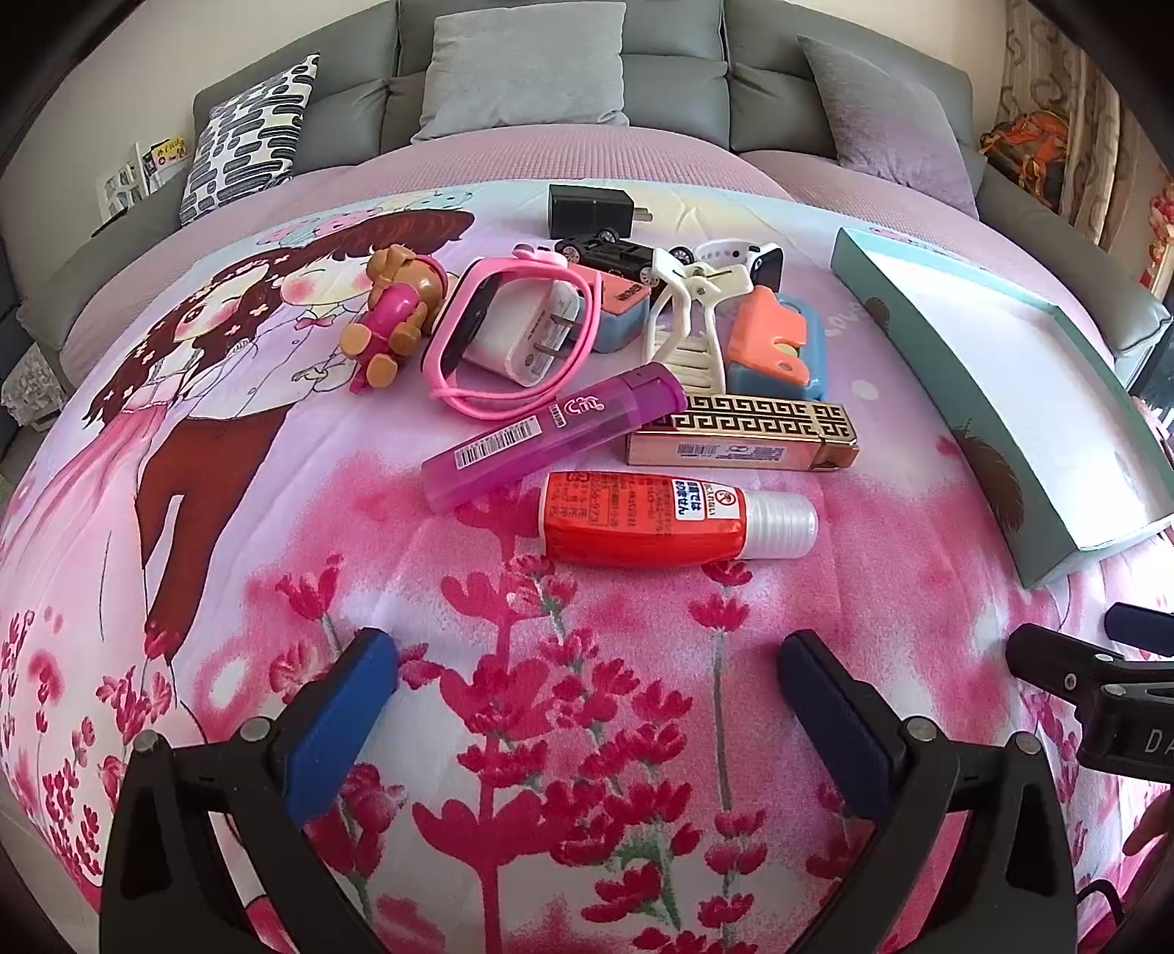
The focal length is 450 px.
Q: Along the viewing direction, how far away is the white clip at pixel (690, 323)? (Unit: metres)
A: Roughly 0.14 metres
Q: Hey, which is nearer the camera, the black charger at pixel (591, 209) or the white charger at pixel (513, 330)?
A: The white charger
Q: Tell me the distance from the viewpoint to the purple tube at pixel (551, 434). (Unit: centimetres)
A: Roughly 12 centimetres
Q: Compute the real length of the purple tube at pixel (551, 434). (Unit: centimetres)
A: Roughly 8 centimetres
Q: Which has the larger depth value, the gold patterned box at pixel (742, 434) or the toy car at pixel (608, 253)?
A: The toy car
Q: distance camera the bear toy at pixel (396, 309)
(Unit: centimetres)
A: Roughly 15 centimetres
